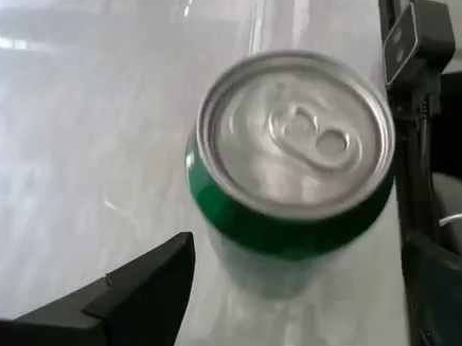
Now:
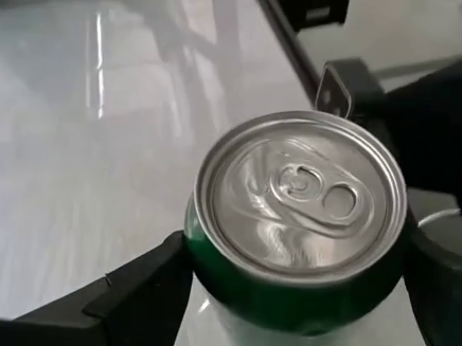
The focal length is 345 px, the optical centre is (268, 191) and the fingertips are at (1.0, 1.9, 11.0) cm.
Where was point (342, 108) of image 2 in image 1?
[406, 50]
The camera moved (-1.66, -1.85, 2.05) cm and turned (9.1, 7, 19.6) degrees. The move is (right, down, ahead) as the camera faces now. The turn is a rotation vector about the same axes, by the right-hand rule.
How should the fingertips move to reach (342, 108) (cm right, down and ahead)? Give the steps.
Same point in image 1: (406, 50)
Lens distortion: small
Without the rotation = (406, 50) rotated by (-9.1, -7, -19.6) degrees = (313, 86)
Shift in x = 313 - 342 = -29 px
Pixels from centre = 313 - 268 = 45 px
Depth = (focal length * move right - pixels from centre * move ahead) / shift = (345 * (-1.66) - 45 * 2.05) / (-29) = (-572.7 - 92.25) / (-29) = -664.95 / (-29) = 22.9 cm
Right of the camera = (x - centre x) * depth / focal length = (342 - 268) * 22.9 / 345 = 4.9 cm
Down from the camera = (y - centre y) * depth / focal length = (108 - 191) * 22.9 / 345 = -5.5 cm
From the fingertips = (right, down, depth) - fingertips = (4.9, -5.5, 22.9) - (1.0, 1.9, 11.0) = (3.9, -7.4, 11.9) cm
Is that point where the fingertips would close? no
